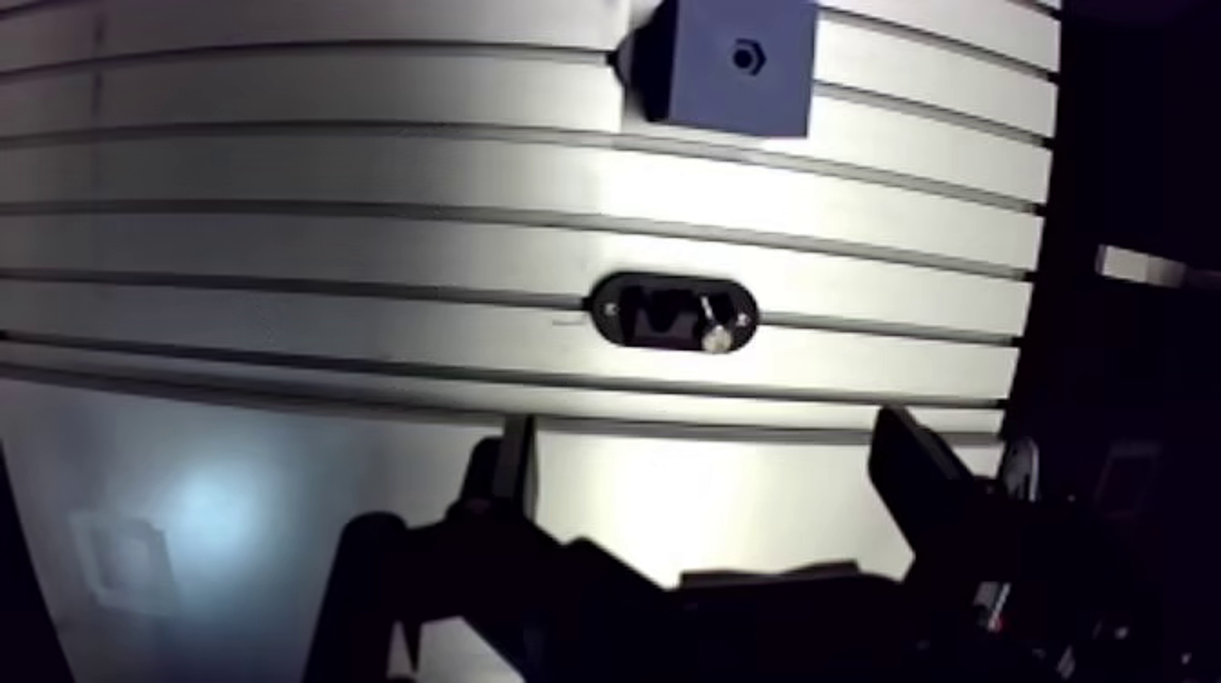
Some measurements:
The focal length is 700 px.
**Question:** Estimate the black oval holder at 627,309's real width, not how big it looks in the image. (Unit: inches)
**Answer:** 1.8 in

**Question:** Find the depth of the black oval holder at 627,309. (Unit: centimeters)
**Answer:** 41.4 cm

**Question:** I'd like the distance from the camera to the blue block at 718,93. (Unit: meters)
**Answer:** 0.327 m

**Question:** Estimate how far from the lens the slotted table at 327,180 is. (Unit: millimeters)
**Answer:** 396 mm

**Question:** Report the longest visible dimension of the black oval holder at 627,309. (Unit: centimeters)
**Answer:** 10.9 cm

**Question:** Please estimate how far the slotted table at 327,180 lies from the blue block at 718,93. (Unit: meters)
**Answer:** 0.235 m

